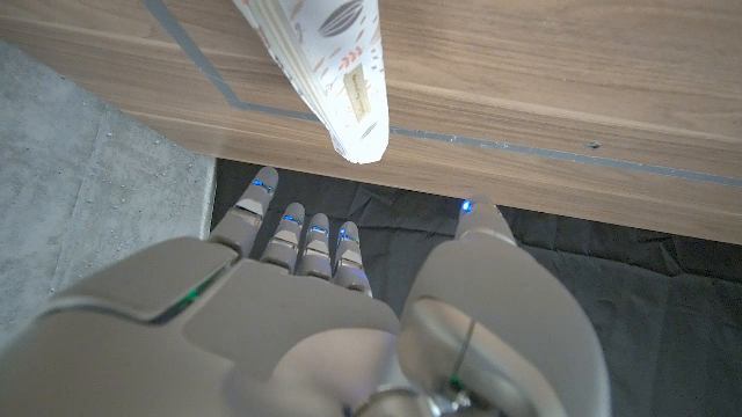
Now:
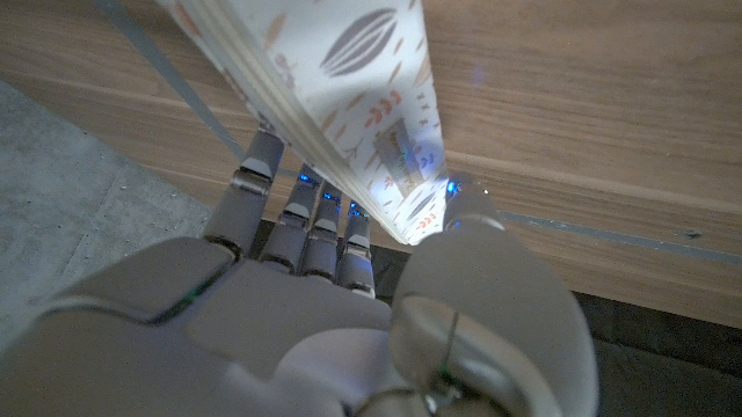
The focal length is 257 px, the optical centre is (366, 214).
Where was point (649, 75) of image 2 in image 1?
[540, 19]
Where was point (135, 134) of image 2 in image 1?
[119, 78]
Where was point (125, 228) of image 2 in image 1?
[118, 175]
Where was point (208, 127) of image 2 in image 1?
[197, 68]
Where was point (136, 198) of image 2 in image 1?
[123, 145]
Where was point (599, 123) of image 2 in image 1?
[515, 56]
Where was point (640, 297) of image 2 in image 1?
[572, 208]
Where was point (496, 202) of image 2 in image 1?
[453, 128]
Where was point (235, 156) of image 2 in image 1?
[223, 96]
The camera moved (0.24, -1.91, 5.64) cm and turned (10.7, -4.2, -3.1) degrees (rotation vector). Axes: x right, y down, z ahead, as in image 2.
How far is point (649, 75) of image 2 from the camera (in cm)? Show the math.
Match in image 1: (540, 19)
Lens distortion: small, but non-square pixels can throw off triangulation
Depth by eye ~ 11.0 cm
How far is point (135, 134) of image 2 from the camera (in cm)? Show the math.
Match in image 1: (119, 78)
Lens distortion: small, but non-square pixels can throw off triangulation
Depth by eye ~ 29.7 cm
